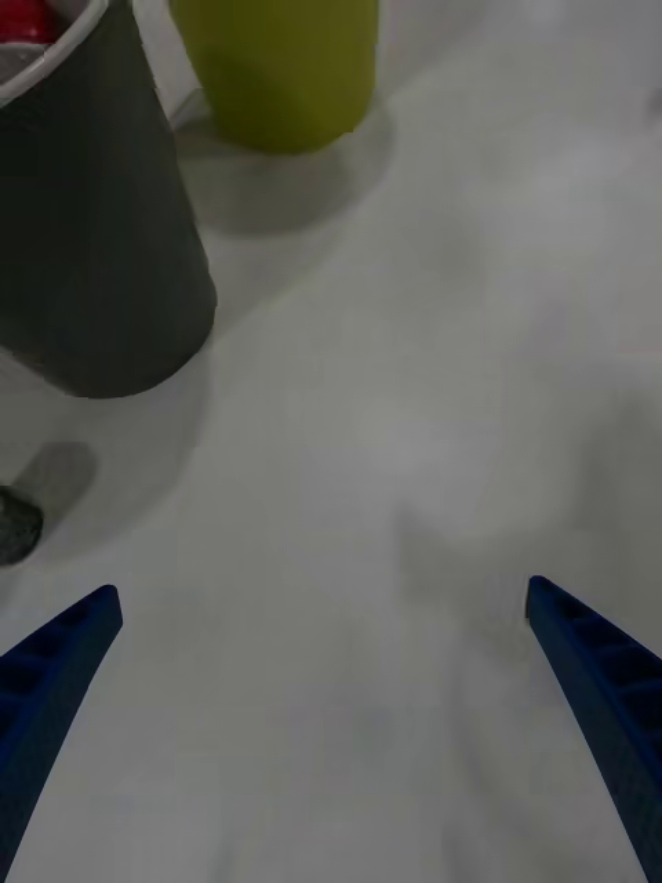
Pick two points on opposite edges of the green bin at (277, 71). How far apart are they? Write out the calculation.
Actual span ≈ 15.4 cm
Edge pixels: (199, 77), (374, 77)
Span in the image = 374 − 199 = 175 px
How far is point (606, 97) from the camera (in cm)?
48.2
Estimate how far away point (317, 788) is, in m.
0.298
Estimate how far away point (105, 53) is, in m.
0.222
